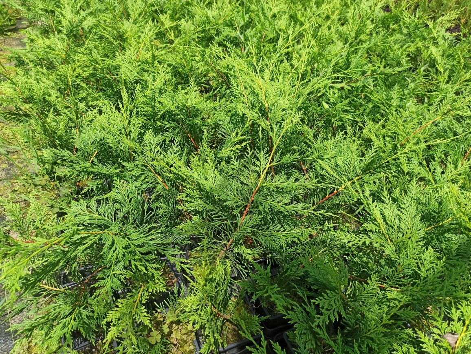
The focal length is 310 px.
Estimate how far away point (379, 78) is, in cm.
95.2
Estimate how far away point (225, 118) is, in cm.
81.5
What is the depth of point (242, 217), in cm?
69.2
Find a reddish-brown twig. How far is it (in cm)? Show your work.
Position in the image: (419, 129)
Opposite edges: (399, 144), (440, 115)
Size in the image = √((440 - 399)² + (144 - 115)²) = 50 px
Physical size ≈ 13.0 cm
Distance from the camera = focal length × physical size / size in the image = 310 × 13.0 / 50 = 80.6 cm
